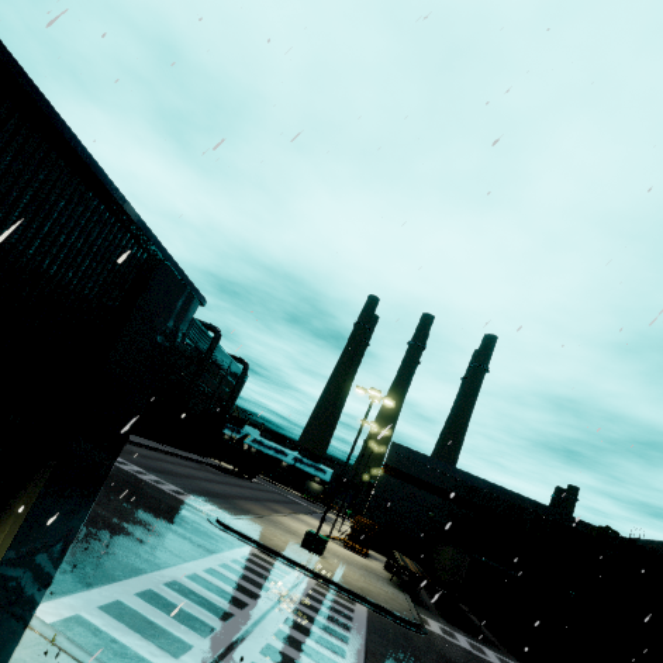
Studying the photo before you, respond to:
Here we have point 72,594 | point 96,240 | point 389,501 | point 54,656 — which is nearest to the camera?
point 96,240

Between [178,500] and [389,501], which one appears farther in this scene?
[389,501]

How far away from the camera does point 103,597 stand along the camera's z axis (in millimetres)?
8308

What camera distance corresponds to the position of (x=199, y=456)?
6295 centimetres

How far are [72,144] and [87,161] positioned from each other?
166mm

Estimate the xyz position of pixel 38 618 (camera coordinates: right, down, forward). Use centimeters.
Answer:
(-443, 436, 607)

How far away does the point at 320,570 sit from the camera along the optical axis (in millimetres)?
20460

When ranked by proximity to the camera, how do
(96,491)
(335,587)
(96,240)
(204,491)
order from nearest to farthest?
1. (96,240)
2. (96,491)
3. (335,587)
4. (204,491)

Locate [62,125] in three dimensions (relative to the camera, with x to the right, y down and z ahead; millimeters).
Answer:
(-1736, -1293, 2863)

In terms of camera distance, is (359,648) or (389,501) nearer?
(359,648)

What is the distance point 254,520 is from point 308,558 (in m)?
5.50

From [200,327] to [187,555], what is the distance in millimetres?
42832

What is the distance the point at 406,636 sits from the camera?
16916 mm

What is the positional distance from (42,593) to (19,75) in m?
4.54

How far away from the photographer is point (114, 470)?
22.5 m

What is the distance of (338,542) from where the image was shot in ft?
119

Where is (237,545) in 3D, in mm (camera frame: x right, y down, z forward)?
(-4203, 9523, 18729)

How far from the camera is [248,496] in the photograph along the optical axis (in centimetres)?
4254

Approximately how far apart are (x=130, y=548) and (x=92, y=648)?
5.85 m

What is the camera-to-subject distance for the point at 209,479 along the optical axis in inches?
1609

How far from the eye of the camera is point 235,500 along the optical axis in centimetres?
3442

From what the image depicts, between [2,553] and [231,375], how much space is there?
66073mm

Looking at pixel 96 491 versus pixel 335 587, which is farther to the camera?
pixel 335 587
